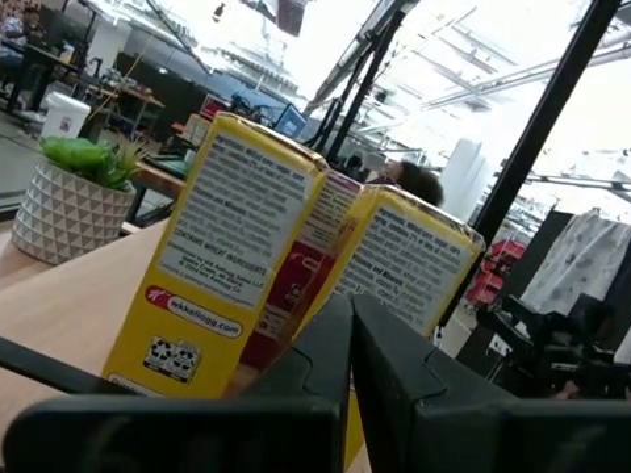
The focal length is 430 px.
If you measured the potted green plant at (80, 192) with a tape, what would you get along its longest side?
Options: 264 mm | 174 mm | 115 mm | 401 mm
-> 174 mm
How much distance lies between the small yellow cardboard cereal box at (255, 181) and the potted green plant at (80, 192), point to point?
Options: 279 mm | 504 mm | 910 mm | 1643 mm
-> 504 mm
